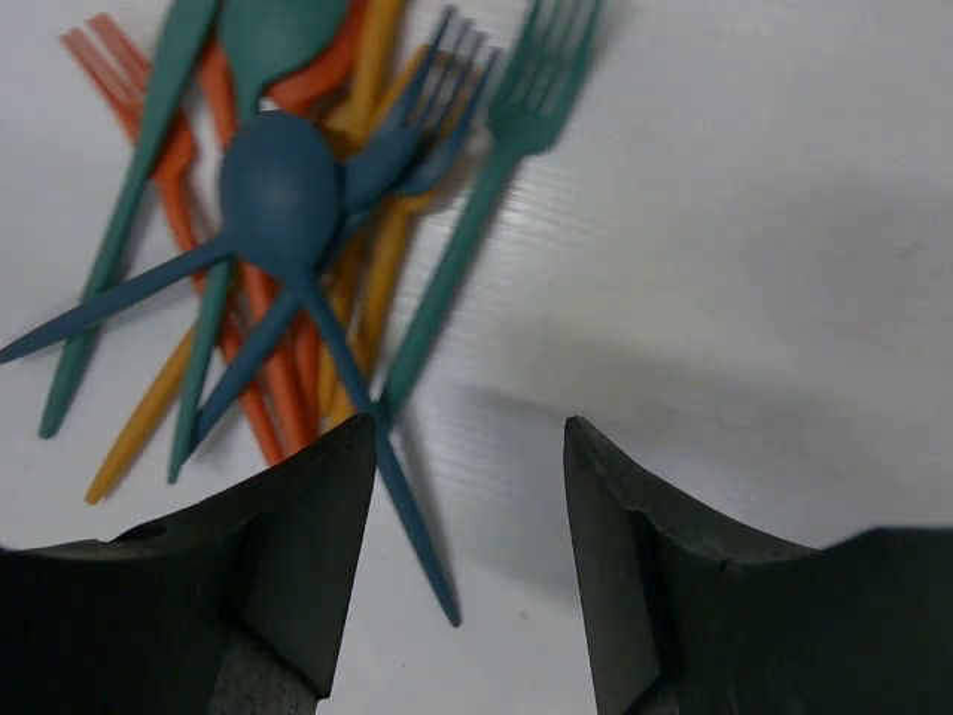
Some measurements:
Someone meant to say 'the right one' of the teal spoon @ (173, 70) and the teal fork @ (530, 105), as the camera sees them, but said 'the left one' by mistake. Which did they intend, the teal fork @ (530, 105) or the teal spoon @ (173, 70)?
the teal fork

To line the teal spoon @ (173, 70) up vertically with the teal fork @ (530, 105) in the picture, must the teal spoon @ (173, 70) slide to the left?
no

